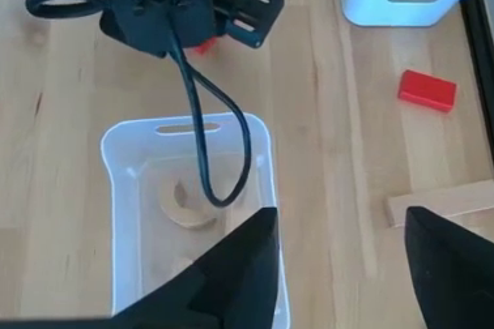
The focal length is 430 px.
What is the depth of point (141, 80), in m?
0.451
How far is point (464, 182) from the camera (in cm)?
46.1
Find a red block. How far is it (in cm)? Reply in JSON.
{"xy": [429, 90], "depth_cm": 47.6}
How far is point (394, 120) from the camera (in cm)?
47.3
